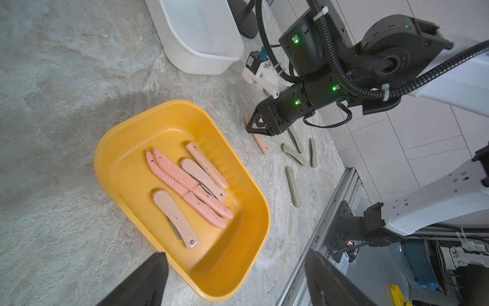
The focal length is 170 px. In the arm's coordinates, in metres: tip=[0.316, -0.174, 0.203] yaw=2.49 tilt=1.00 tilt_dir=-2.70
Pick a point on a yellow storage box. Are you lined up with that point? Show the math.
Yellow storage box: at (127, 127)
Where the gripper would land if it went straight down: (161, 241)
Gap right in the image ≈ -0.067 m
Gap up in the image ≈ 0.115 m
Image right, in the arm's axes = (cos(yaw), sin(yaw)) = (cos(2.49), sin(2.49)) = (-0.795, 0.606)
Image up, in the arm's axes = (-sin(yaw), cos(yaw)) = (-0.606, -0.795)
Move = gap right · image right + gap up · image up = -0.067 · (-0.795, 0.606) + 0.115 · (-0.606, -0.795) = (-0.016, -0.132) m
Goal = tip + move = (0.316, -0.174) + (-0.016, -0.132) = (0.300, -0.306) m
Length of the move = √((-0.016)² + (-0.132)²) = 0.133 m
Lined up (within 0.02 m)? 0.133 ≥ 0.02, so no
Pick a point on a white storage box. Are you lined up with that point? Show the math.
White storage box: at (201, 63)
Where the gripper would land if it went straight down: (161, 241)
Gap right in the image ≈ 0.015 m
Gap up in the image ≈ 0.273 m
Image right, in the arm's axes = (cos(yaw), sin(yaw)) = (cos(2.49), sin(2.49)) = (-0.795, 0.606)
Image up, in the arm's axes = (-sin(yaw), cos(yaw)) = (-0.606, -0.795)
Move = gap right · image right + gap up · image up = 0.015 · (-0.795, 0.606) + 0.273 · (-0.606, -0.795) = (-0.177, -0.208) m
Goal = tip + move = (0.316, -0.174) + (-0.177, -0.208) = (0.139, -0.382) m
Length of the move = √((-0.177)² + (-0.208)²) = 0.273 m
Lined up (within 0.02 m)? 0.273 ≥ 0.02, so no
